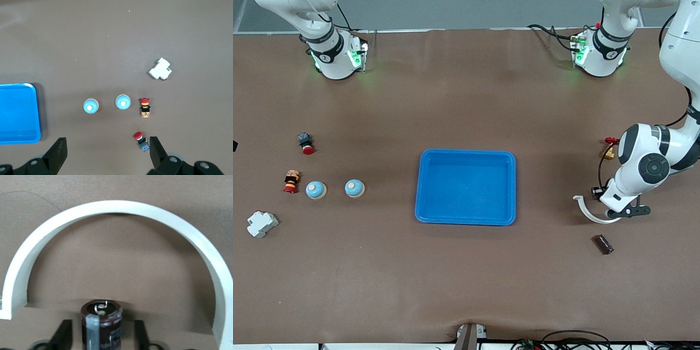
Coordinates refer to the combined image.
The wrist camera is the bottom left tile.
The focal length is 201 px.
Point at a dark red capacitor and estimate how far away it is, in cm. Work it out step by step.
Location: (101, 338)
Edge pixels: (82, 336), (120, 336)
Apparent size = 120 - 82 = 38 px
True size: about 2.7 cm
Depth = focal length * true size / apparent size = 201 * 2.7 / 38 = 14.3 cm
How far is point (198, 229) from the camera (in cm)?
13.9
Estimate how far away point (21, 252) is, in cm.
13.2
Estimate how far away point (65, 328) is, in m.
0.14
